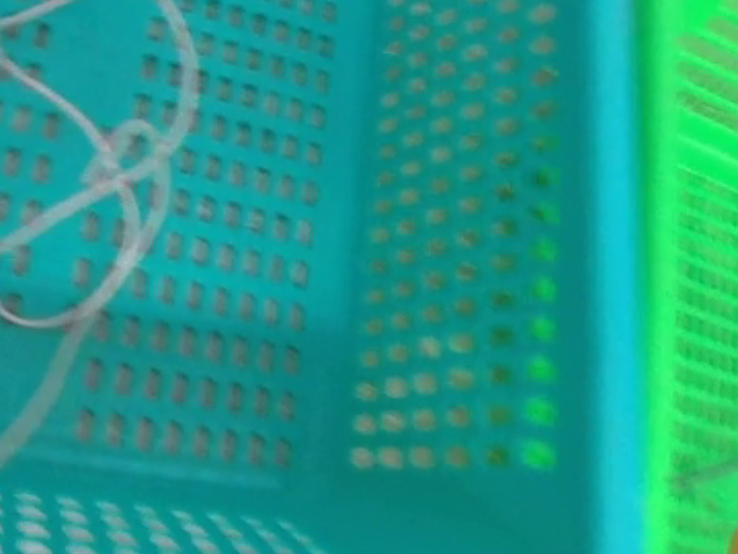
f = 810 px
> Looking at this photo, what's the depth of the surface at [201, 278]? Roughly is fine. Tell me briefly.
Roughly 26 cm from the viewpoint.
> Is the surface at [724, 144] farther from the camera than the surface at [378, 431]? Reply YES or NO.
YES
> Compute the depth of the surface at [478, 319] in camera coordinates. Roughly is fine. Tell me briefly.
That's 22 cm.
